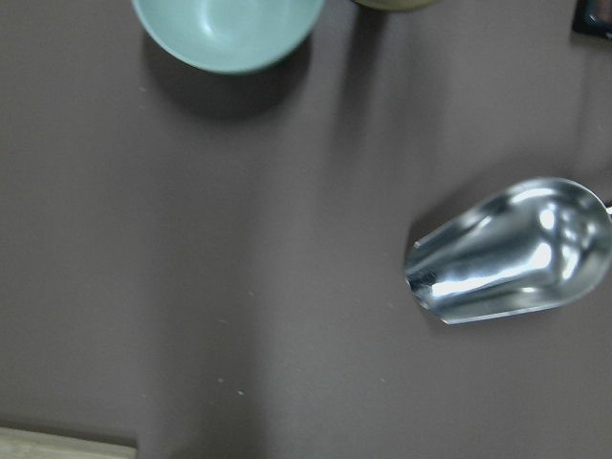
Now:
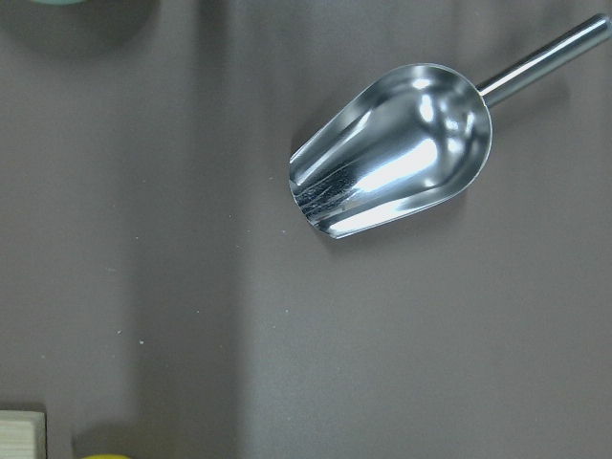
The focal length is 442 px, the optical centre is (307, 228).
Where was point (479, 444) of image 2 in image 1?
out of view
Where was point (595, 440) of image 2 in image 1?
out of view
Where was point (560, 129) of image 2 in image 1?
out of view
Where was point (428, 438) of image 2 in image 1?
out of view
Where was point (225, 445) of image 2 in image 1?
out of view
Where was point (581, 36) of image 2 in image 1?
out of view
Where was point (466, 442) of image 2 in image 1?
out of view
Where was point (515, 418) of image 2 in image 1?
out of view
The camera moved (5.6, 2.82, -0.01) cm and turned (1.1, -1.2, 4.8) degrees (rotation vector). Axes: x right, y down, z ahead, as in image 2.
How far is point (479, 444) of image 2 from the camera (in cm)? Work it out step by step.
Match in image 1: out of view, so can't triangulate
Depth by eye ≈ 35.5 cm
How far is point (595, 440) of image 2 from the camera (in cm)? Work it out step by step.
Match in image 1: out of view, so can't triangulate
Depth by eye ≈ 35.6 cm
